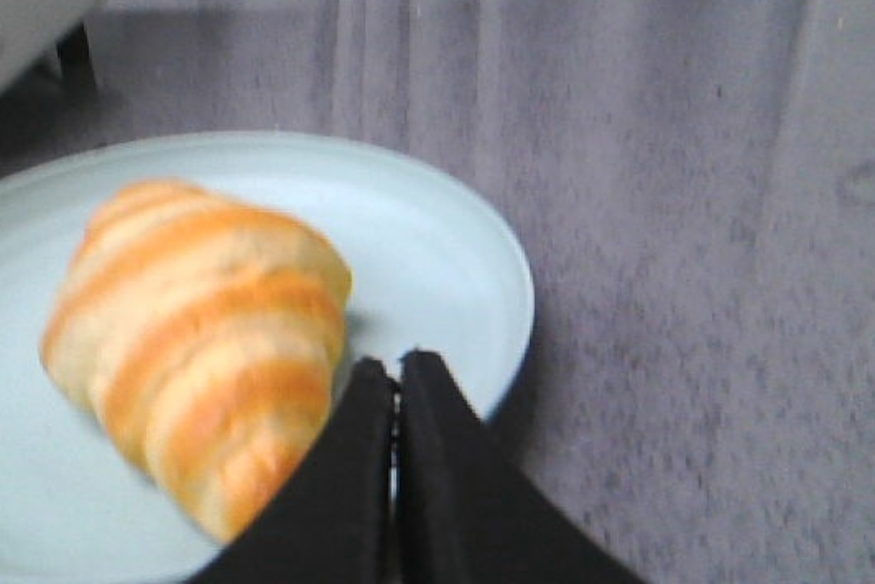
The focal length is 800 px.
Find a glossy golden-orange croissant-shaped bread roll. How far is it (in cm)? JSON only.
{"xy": [196, 326], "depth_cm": 19.9}
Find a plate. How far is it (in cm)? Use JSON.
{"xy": [7, 504], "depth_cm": 18.9}
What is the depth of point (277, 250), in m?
0.221
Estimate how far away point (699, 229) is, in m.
0.306
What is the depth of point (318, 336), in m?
0.213
